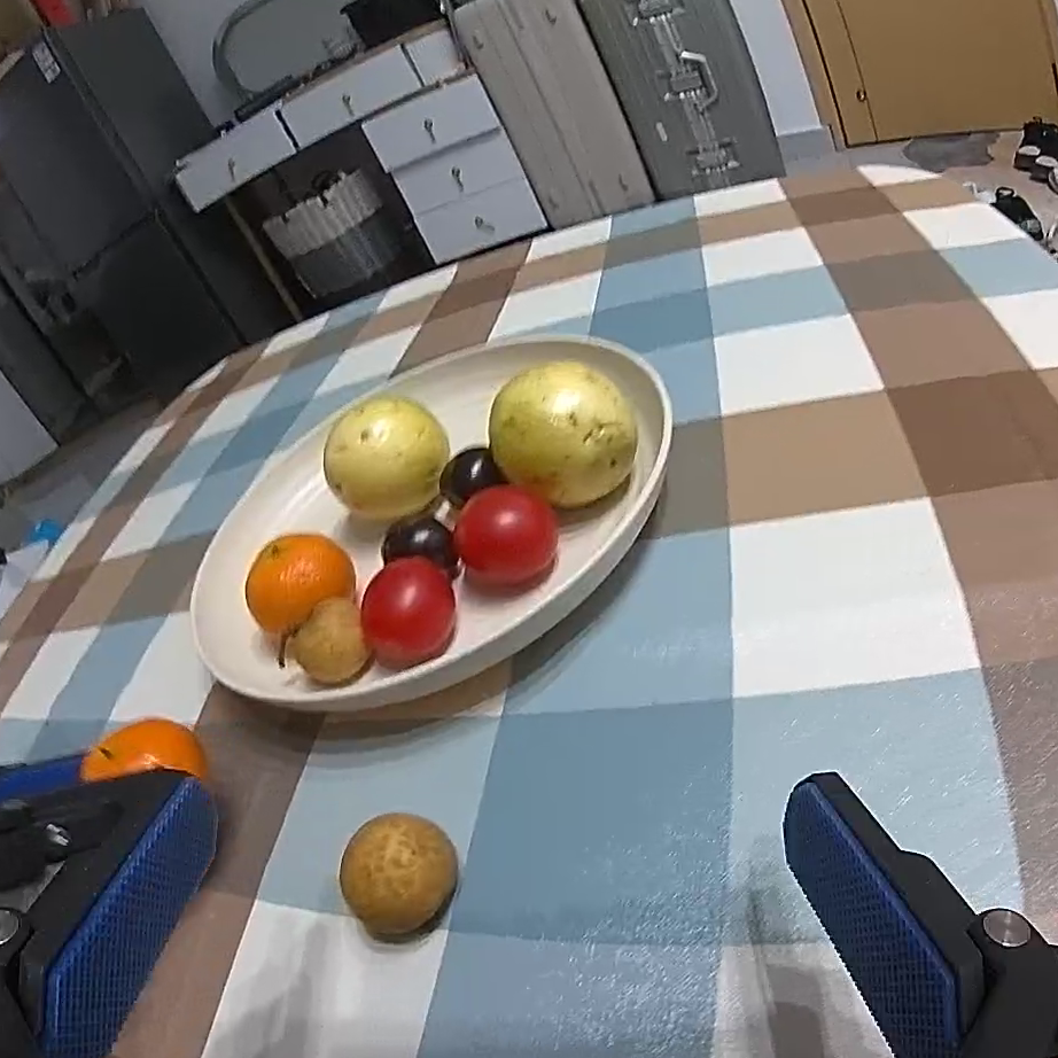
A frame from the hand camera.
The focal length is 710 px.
From the viewpoint of this photo, the plate is 31.9 cm away.
Measured across, the small brown round fruit seen at 329,648 comes to 2.3 cm.
As for the small brown round fruit seen at 329,648 and the small brown speckled fruit seen at 399,865, the farther away is the small brown round fruit.
